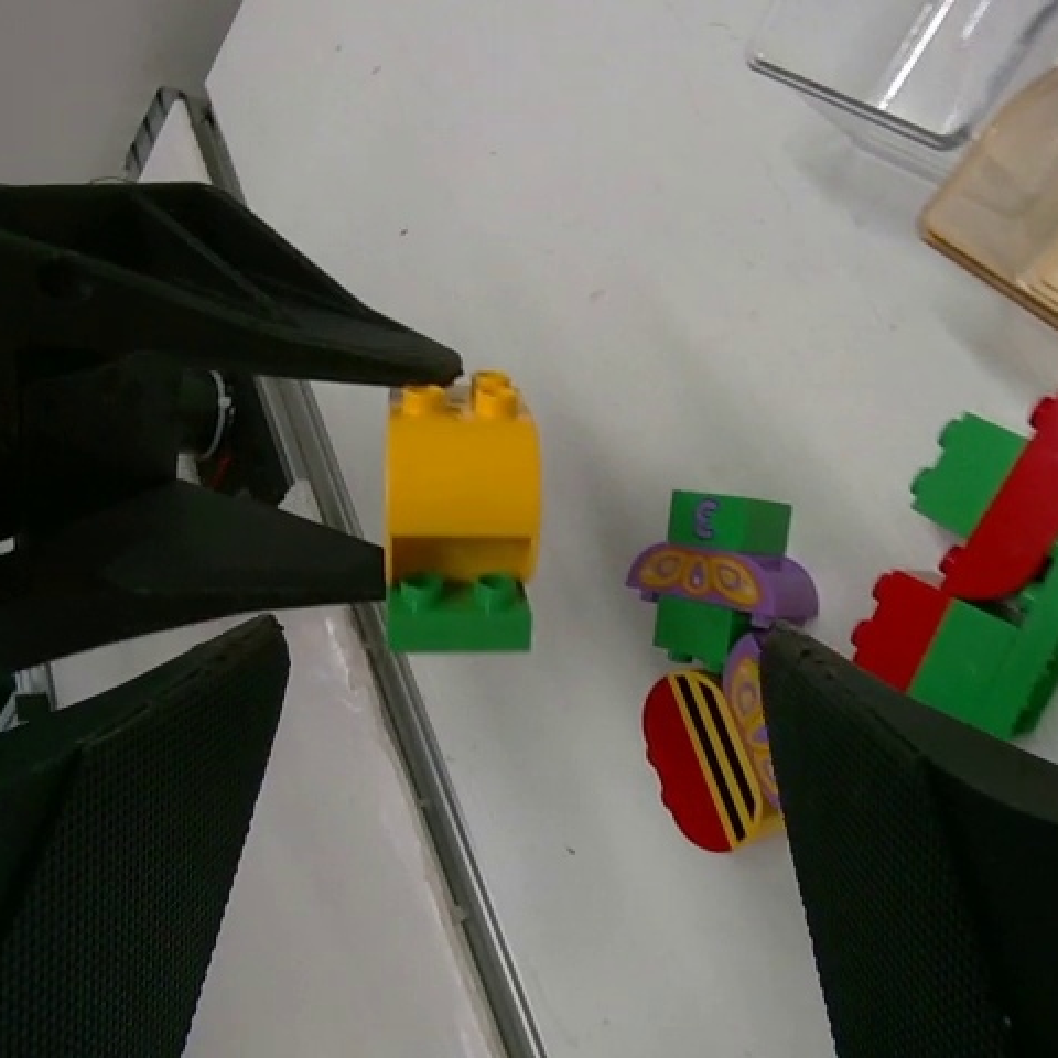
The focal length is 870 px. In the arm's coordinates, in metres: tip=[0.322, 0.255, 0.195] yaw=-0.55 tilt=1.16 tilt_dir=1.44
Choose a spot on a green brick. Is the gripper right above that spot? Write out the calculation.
Green brick: pixel (726, 523)
Going straight down, the gripper lands at: (879, 638)
Offset right in the picture ≈ -0.052 m
Offset up in the picture ≈ 0.039 m
Picture right, in the arm's axes = (cos(yaw), sin(yaw)) = (cos(-0.55), sin(-0.55)) = (0.853, -0.523)
Picture up, in the arm's axes = (-sin(yaw), cos(yaw)) = (0.523, 0.853)
Move = offset right × picture right + offset up × picture up = -0.052 × (0.853, -0.523) + 0.039 × (0.523, 0.853) = (-0.024, 0.060) m
Target = tip + move = (0.322, 0.255) + (-0.024, 0.060) = (0.298, 0.315) m
Distance to move = √((-0.024)² + 0.060²) = 0.065 m
Lined up (within 0.02 m)? 0.065 ≥ 0.02, so no
